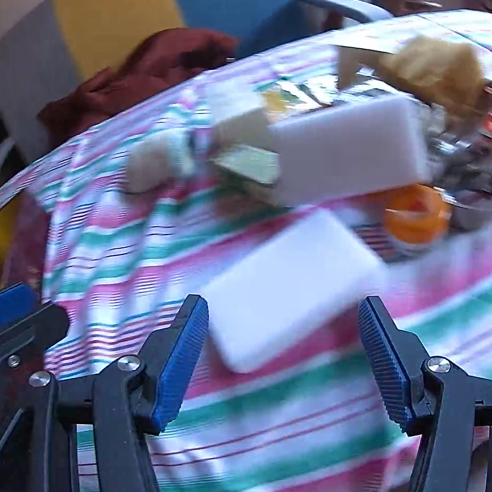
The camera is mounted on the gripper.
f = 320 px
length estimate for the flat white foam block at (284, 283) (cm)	9.8
